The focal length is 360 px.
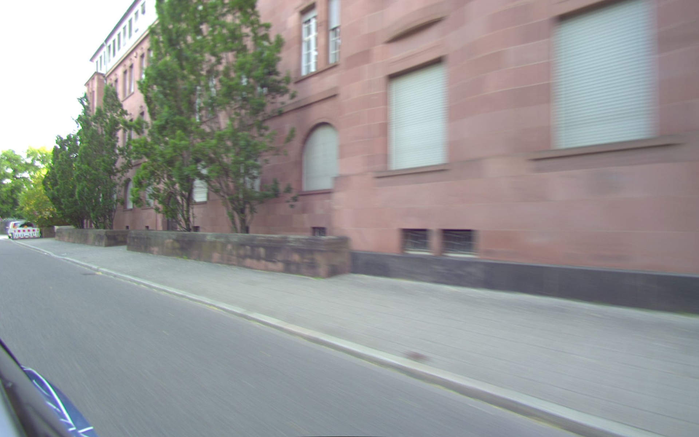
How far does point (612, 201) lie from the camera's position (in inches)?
217

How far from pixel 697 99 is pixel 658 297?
2.73 meters

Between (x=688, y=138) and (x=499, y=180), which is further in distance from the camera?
(x=499, y=180)

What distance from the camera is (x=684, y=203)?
494cm

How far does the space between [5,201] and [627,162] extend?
307 ft

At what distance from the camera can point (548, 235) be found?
6144 millimetres

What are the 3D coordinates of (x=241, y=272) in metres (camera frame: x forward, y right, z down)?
(10.54, -2.99, 1.55)

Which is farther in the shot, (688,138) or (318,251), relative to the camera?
(318,251)

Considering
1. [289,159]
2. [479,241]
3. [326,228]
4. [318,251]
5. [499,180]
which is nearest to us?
[499,180]

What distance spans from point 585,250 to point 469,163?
2.44 metres

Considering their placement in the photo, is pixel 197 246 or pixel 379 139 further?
pixel 197 246

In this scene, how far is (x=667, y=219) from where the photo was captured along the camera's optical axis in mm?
5093

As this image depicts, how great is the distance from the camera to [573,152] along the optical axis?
19.2ft

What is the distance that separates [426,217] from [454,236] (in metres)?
0.75

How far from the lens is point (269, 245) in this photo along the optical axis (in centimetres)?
1018

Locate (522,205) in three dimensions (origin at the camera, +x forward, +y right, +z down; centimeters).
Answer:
(642, 316, -20)

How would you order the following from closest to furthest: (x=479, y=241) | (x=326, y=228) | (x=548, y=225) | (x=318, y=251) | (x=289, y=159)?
(x=548, y=225) < (x=479, y=241) < (x=318, y=251) < (x=326, y=228) < (x=289, y=159)

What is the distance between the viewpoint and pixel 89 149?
1019 inches

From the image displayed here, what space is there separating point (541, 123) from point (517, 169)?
33.8 inches

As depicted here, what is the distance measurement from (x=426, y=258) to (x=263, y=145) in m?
6.79

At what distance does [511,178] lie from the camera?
6.53 m

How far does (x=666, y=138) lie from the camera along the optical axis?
16.7ft

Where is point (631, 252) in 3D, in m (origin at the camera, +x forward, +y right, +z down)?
(5.36, 4.25, 0.50)
